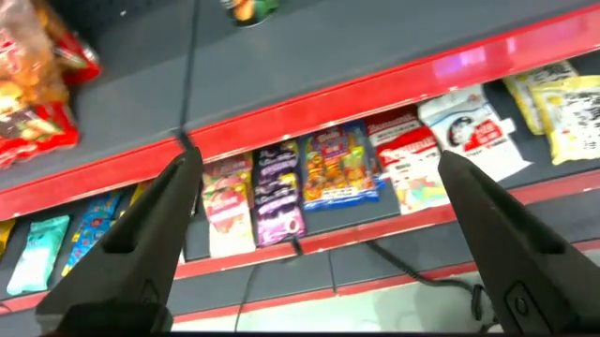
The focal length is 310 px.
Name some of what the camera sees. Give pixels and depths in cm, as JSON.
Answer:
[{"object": "lower-shelf packets", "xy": [280, 187], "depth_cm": 73.2}]

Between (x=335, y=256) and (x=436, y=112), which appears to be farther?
(x=335, y=256)

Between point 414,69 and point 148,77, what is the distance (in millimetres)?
343

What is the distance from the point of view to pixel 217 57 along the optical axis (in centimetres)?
38.8

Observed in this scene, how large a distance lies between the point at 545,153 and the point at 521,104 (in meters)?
0.122

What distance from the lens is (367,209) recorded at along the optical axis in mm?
656

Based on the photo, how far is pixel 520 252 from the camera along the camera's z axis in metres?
0.079

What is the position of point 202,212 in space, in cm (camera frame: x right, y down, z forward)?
(-24.5, 9.7, 77.7)

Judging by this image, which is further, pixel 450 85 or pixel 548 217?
pixel 548 217

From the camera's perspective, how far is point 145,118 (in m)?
0.371

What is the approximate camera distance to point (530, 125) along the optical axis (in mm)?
636

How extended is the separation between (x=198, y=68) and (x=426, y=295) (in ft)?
3.100

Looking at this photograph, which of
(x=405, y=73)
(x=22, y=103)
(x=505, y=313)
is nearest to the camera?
(x=505, y=313)

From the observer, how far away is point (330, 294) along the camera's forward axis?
1.015m

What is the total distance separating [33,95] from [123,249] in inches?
16.88

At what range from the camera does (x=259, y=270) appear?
1086 mm

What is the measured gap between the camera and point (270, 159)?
78.2 cm

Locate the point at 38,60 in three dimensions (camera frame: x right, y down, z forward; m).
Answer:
(-0.342, -0.150, 0.401)
